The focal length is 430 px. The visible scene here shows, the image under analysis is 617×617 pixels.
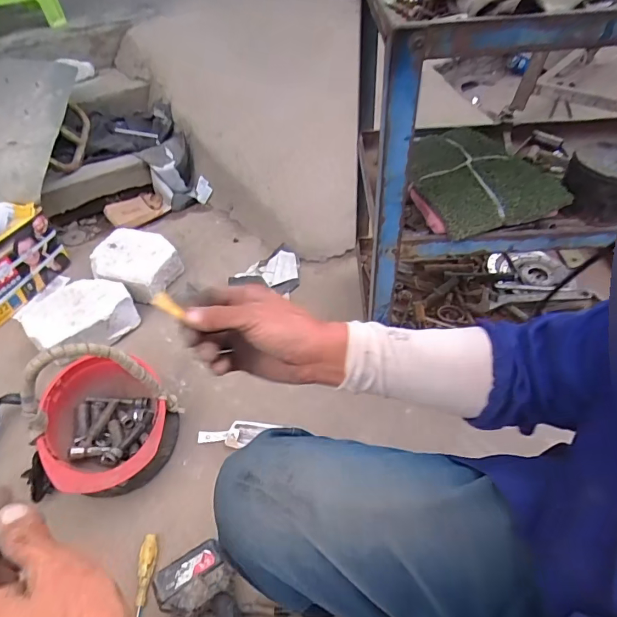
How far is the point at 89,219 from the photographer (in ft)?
5.293

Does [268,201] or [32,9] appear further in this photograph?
[32,9]

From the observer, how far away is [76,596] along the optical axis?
24.6cm

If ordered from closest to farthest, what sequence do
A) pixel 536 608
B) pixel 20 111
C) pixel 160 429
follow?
pixel 536 608 < pixel 160 429 < pixel 20 111

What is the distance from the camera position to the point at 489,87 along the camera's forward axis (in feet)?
7.787

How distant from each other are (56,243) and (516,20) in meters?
1.356

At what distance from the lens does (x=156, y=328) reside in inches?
46.14

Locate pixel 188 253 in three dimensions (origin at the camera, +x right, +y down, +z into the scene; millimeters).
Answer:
(-391, -178, 1398)

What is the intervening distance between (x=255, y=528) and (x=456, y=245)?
0.536m

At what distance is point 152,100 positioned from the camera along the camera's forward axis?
1.776m

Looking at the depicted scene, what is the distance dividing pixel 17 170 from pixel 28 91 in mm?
343

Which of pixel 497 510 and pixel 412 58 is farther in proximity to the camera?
pixel 412 58

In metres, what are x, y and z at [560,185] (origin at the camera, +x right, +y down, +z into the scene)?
(0.435, -0.213, 0.746)

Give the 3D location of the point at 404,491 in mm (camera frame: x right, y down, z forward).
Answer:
(85, 162, 384)

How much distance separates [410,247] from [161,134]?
4.446 feet

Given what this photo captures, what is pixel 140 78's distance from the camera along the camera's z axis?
5.985 ft

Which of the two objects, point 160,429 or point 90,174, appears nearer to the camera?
point 160,429

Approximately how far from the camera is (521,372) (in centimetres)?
40.2

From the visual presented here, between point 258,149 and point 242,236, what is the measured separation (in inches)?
14.11

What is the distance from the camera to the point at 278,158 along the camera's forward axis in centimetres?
156.7

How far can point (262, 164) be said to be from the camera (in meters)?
1.563

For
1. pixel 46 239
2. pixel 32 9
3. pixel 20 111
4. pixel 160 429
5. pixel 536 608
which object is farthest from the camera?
pixel 32 9

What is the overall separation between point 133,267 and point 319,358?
1015 mm
